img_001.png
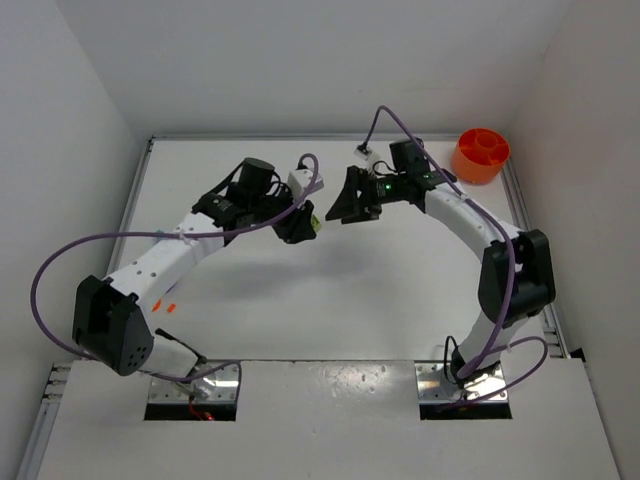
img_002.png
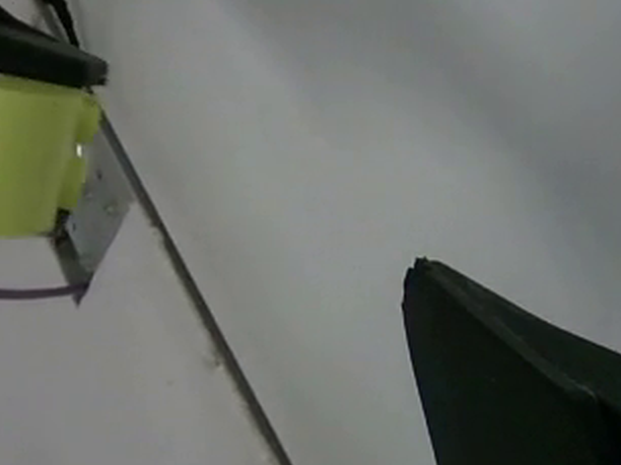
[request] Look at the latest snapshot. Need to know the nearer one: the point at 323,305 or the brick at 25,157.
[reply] Comparing how far the point at 323,305 and the brick at 25,157 are from the camera, the nearer is the brick at 25,157.
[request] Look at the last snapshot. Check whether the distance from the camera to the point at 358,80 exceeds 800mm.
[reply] nope
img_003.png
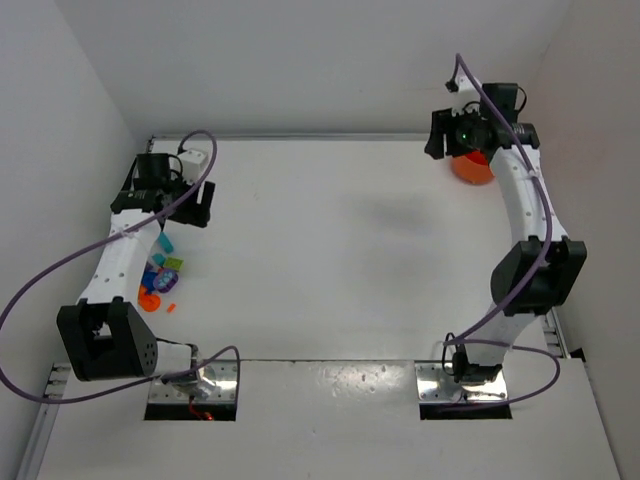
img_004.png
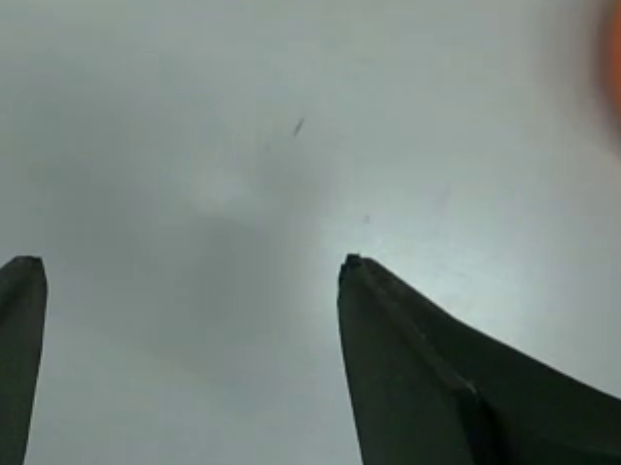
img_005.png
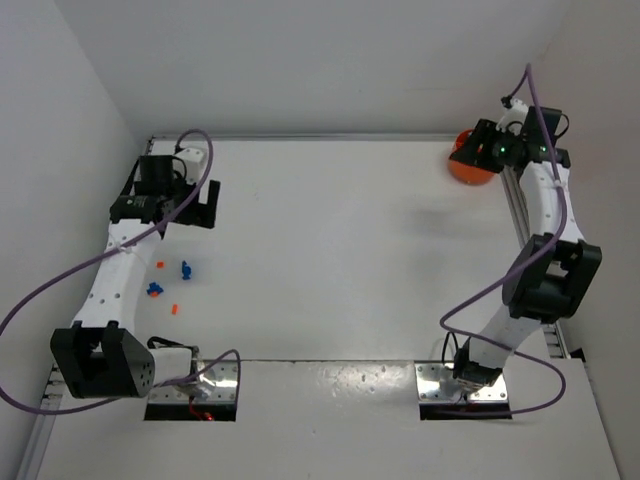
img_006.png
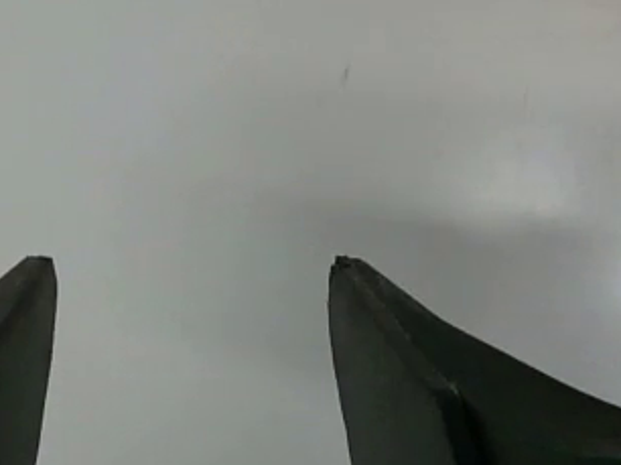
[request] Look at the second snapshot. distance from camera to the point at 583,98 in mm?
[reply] The distance from the camera to the point at 583,98 is 305mm.
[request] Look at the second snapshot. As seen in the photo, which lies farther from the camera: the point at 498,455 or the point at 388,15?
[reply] Of the point at 498,455 and the point at 388,15, the one sitting further away is the point at 388,15.
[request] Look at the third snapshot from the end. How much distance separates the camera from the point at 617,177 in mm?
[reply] Relative to the camera, the point at 617,177 sits at a depth of 411mm.
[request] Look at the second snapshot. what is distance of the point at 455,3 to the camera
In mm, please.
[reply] The photo places the point at 455,3 at a depth of 338mm.
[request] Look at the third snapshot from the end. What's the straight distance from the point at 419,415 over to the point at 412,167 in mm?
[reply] In the real scene, the point at 419,415 and the point at 412,167 are separated by 311mm, point to point.
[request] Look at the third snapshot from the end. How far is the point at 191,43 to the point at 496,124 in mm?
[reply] The straight-line distance between the point at 191,43 and the point at 496,124 is 157mm.
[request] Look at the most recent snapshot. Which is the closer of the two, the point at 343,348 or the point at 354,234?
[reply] Of the point at 343,348 and the point at 354,234, nearest the camera position is the point at 343,348.
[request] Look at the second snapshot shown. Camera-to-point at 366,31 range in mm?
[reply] The range from the camera to the point at 366,31 is 375mm.
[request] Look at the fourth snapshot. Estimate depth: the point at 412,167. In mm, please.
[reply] From where the picture was taken, the point at 412,167 is about 406mm away.
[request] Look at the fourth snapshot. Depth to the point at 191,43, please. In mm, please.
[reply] The point at 191,43 is at a depth of 397mm.
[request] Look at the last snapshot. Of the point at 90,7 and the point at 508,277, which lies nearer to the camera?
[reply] Looking at the point at 90,7 and the point at 508,277, what sits nearer the lens is the point at 508,277.
